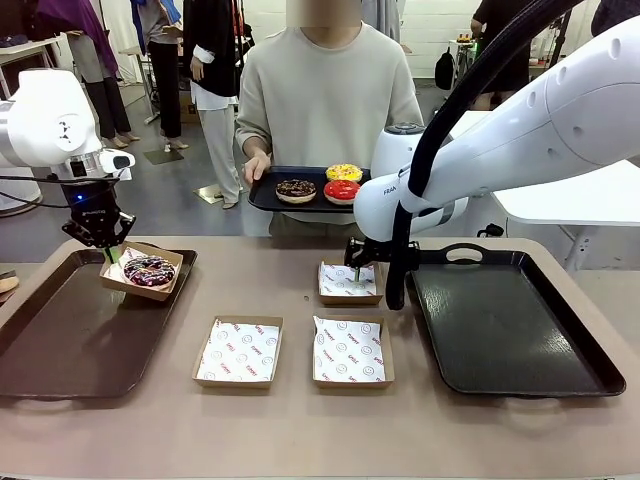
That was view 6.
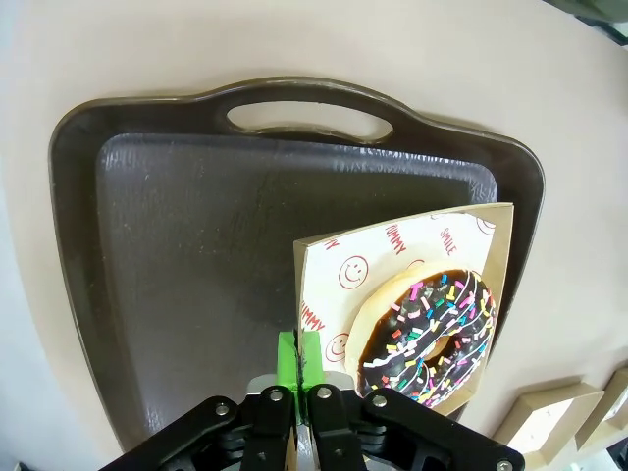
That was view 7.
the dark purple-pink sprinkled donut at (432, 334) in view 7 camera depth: 17 cm.
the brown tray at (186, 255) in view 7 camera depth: 21 cm.
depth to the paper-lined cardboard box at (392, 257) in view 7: 16 cm.
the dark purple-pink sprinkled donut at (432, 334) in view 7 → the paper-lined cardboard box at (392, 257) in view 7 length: 4 cm.
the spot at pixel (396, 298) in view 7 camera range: 16 cm.
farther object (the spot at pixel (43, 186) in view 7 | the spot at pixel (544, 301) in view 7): The spot at pixel (544, 301) in view 7.
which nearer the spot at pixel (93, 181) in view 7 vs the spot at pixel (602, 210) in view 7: The spot at pixel (93, 181) in view 7.
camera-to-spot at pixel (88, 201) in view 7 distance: 19 cm.
